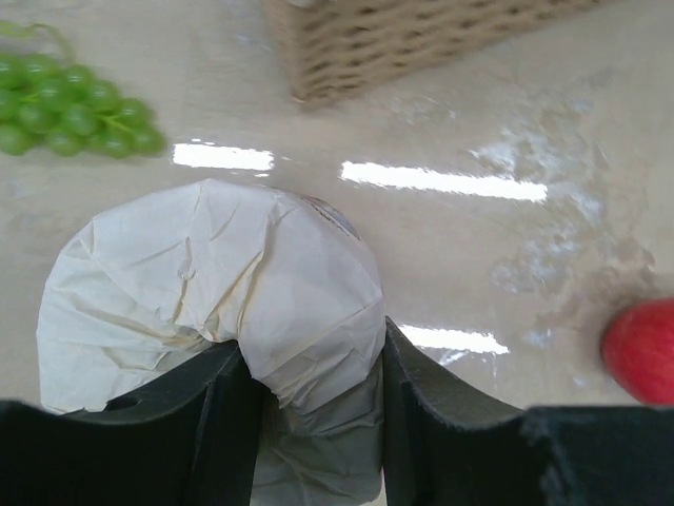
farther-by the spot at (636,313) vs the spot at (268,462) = 149mm
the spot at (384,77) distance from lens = 269mm
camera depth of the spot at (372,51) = 220mm
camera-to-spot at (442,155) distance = 287mm
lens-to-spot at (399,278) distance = 293mm
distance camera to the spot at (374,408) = 121mm
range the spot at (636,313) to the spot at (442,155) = 168mm
